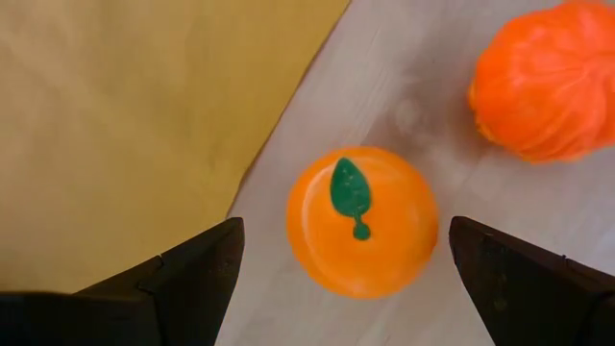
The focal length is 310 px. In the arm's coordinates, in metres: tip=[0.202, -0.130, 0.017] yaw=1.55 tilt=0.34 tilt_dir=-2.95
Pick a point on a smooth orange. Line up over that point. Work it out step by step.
Smooth orange: pixel (360, 234)
Spot straight below the gripper: (339, 230)
Offset right in the picture ≈ 0.006 m
Offset up in the picture ≈ 0.003 m
Picture right, in the arm's axes = (cos(yaw), sin(yaw)) = (cos(1.55), sin(1.55)) = (0.021, 1.000)
Picture up, in the arm's axes = (-sin(yaw), cos(yaw)) = (-1.000, 0.021)
Move = offset right × picture right + offset up × picture up = 0.006 × (0.021, 1.000) + 0.003 × (-1.000, 0.021) = (-0.003, 0.006) m
New position = tip + move = (0.202, -0.130) + (-0.003, 0.006) = (0.199, -0.124) m
Length of the move = √((-0.003)² + 0.006²) = 0.007 m
Lined up before the move (within 0.02 m)? 0.007 < 0.02, so yes
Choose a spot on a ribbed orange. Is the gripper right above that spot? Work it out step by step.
Ribbed orange: pixel (548, 77)
Spot straight below the gripper: (339, 230)
Offset right in the picture ≈ 0.061 m
Offset up in the picture ≈ 0.047 m
Picture right, in the arm's axes = (cos(yaw), sin(yaw)) = (cos(1.55), sin(1.55)) = (0.021, 1.000)
Picture up, in the arm's axes = (-sin(yaw), cos(yaw)) = (-1.000, 0.021)
Move = offset right × picture right + offset up × picture up = 0.061 × (0.021, 1.000) + 0.047 × (-1.000, 0.021) = (-0.046, 0.062) m
New position = tip + move = (0.202, -0.130) + (-0.046, 0.062) = (0.156, -0.068) m
Length of the move = √((-0.046)² + 0.062²) = 0.077 m
Lined up (within 0.02 m)? 0.077 ≥ 0.02, so no
